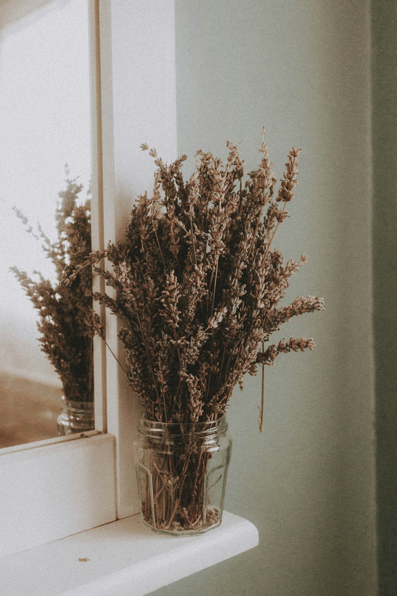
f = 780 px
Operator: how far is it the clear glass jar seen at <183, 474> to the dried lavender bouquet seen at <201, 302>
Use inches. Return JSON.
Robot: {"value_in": 6.0}
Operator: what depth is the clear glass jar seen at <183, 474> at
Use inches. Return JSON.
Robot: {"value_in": 27.0}
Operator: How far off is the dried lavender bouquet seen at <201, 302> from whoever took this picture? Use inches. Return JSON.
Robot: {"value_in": 27.3}
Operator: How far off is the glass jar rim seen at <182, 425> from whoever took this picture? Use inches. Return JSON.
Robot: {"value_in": 26.9}
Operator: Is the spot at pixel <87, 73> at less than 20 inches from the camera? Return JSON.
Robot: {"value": false}
